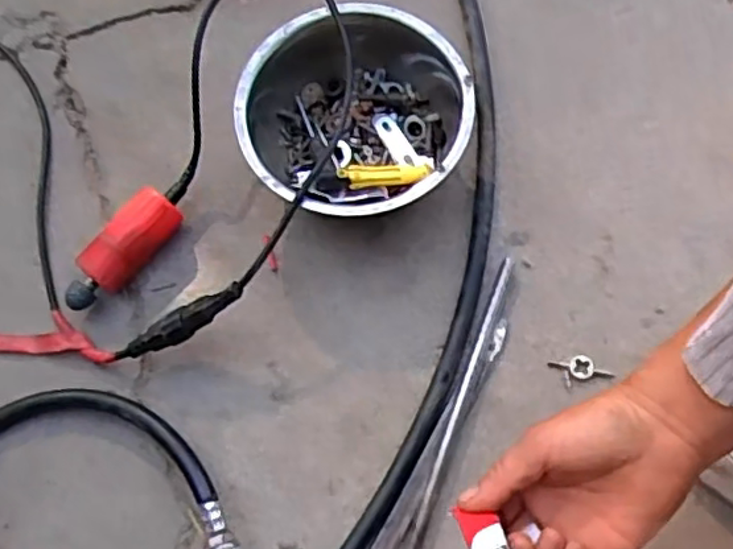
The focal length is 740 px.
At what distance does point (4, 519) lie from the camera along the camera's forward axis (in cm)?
57.3

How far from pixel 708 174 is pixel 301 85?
357 mm

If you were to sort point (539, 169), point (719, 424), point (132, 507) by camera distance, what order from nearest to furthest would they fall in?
point (719, 424) < point (132, 507) < point (539, 169)

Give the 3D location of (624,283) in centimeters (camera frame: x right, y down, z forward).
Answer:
(21.1, 0.7, 60.9)

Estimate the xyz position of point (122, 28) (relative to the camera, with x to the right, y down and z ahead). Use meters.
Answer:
(-0.230, -0.232, 0.699)

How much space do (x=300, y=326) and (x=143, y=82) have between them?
0.27 meters

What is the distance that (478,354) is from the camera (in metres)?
0.58

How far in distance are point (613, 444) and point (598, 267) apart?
0.812 ft

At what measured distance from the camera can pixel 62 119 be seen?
0.67 meters

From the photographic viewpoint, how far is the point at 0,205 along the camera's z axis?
25.64 inches

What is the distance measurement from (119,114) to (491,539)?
1.633 ft

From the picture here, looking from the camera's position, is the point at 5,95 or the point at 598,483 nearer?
the point at 598,483

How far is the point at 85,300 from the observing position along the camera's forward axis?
60.0 cm

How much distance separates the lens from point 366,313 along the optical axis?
2.015ft

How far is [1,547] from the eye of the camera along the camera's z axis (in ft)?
1.86

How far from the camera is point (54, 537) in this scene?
1.869 ft

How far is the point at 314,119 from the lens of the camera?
0.65 meters

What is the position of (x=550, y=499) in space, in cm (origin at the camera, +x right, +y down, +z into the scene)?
(10.5, 12.9, 42.5)

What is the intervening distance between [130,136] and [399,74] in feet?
0.82

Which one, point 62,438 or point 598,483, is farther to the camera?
point 62,438

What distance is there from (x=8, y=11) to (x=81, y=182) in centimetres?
19.8

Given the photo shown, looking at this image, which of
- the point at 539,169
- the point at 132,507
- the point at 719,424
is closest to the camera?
the point at 719,424

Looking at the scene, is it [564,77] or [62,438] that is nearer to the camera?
[62,438]
